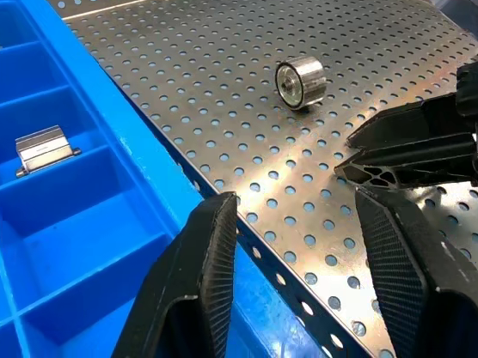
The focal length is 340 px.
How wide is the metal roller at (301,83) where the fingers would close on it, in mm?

41

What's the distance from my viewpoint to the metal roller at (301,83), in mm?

266

